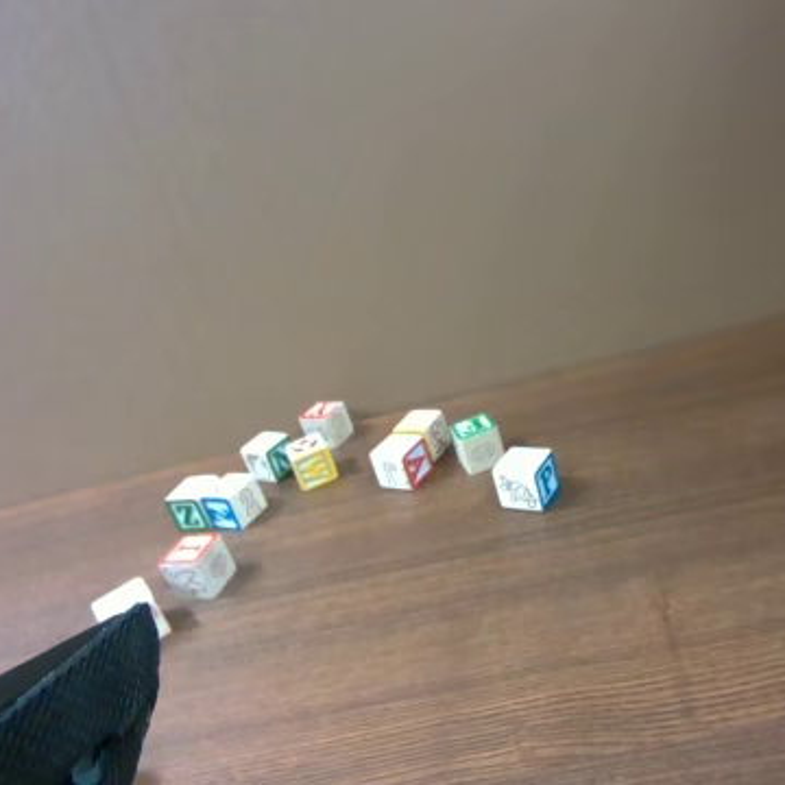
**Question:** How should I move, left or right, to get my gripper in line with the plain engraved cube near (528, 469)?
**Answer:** right

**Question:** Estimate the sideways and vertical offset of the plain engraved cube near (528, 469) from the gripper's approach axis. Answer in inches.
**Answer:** right by 0.7; down by 6.3

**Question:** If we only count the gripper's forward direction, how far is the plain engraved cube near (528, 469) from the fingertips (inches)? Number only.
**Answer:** 12.3

